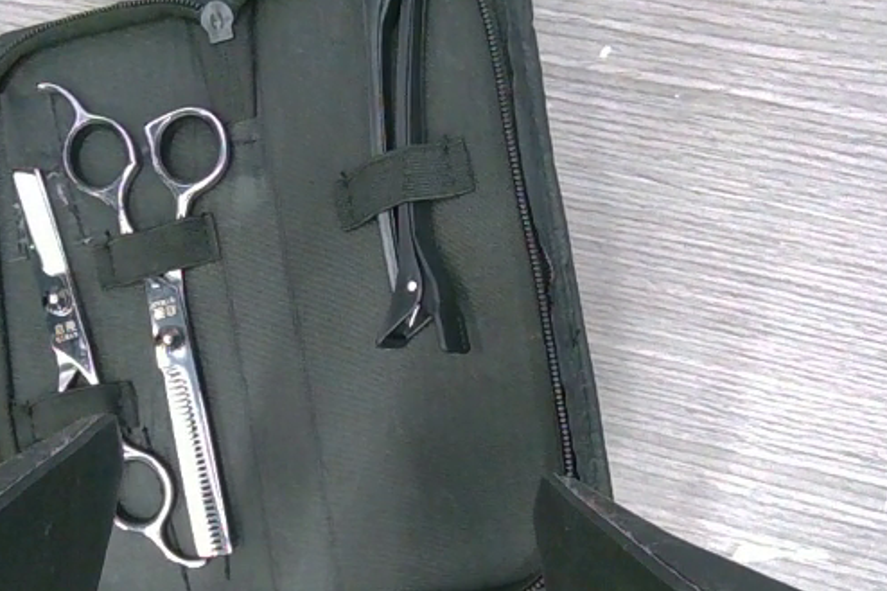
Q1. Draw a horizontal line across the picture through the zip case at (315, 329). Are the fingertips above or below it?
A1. below

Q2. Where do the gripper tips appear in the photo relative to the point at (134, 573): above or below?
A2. above

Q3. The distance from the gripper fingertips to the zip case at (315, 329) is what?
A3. 10.5 centimeters

